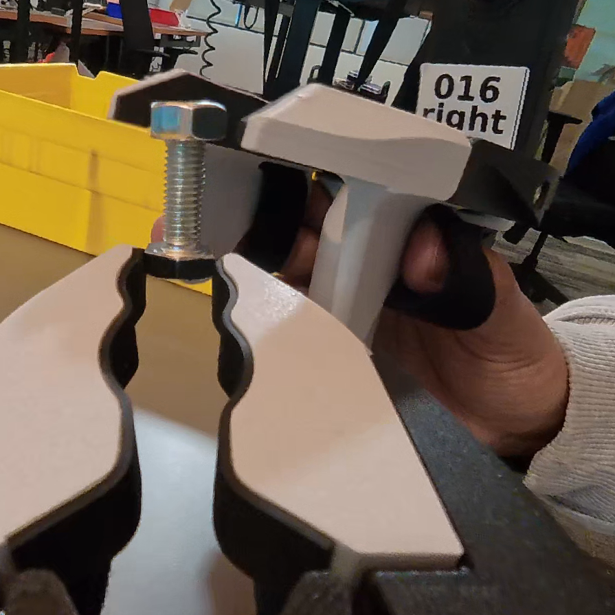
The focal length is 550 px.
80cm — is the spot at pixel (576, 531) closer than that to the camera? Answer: no
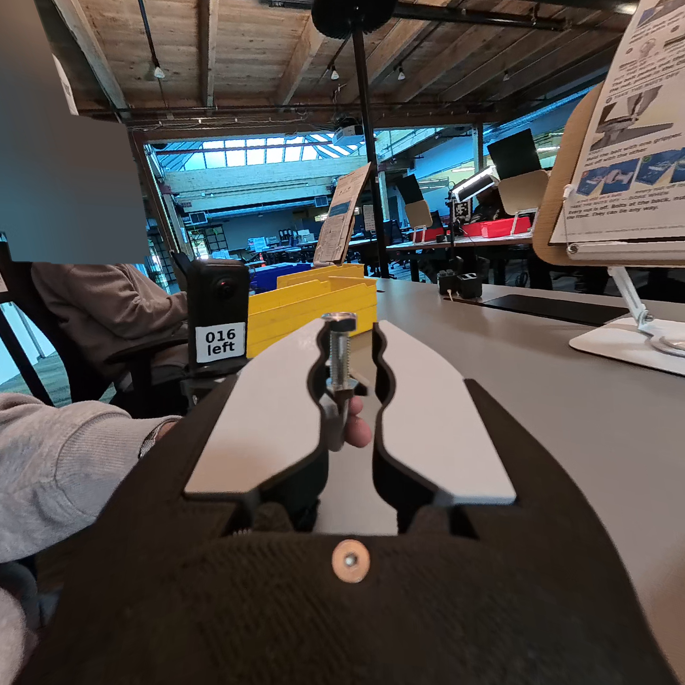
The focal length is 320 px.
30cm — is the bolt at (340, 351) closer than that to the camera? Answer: yes
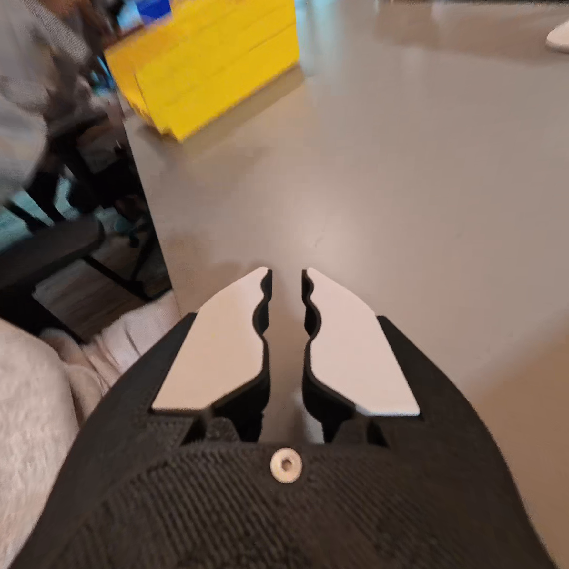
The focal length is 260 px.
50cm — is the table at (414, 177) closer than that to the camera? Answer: yes
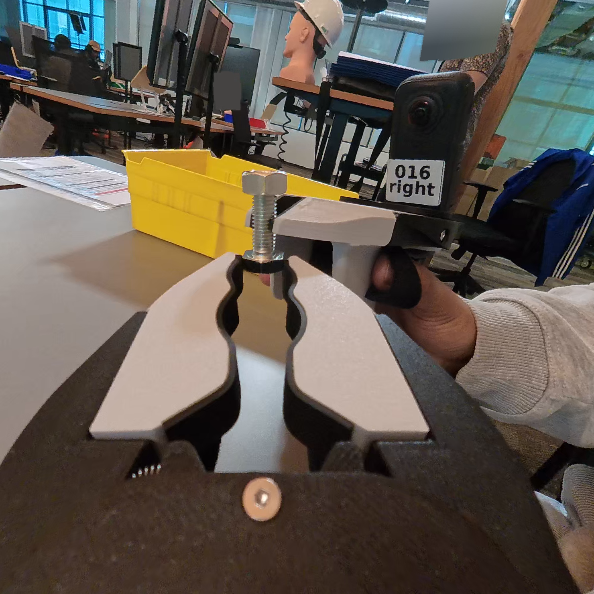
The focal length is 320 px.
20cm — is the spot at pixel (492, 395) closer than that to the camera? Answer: no
